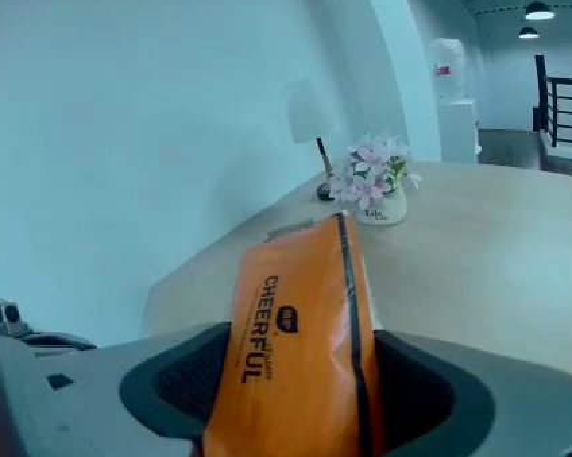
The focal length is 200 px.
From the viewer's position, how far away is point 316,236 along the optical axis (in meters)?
0.11

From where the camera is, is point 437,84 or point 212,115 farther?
point 437,84

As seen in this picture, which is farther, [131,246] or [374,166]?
[131,246]

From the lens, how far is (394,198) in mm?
405

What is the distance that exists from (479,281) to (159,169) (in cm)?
86.7

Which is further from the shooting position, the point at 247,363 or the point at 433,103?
the point at 433,103

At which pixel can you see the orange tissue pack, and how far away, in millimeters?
(292, 386), 64 millimeters

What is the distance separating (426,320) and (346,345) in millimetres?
249

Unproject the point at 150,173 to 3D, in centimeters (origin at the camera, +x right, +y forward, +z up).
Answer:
(-45.3, 61.0, 18.2)

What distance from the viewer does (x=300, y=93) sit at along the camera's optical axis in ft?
1.68

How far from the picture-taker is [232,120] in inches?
27.72

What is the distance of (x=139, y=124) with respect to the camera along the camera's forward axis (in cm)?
55.4

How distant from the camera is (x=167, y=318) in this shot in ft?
1.60

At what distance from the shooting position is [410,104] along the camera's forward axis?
86.0 cm

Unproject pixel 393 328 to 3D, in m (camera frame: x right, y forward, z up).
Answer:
(0.149, 0.247, -0.143)

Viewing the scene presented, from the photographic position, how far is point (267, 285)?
3.88 inches

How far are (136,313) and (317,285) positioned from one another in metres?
0.87

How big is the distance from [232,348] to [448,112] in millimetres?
1741
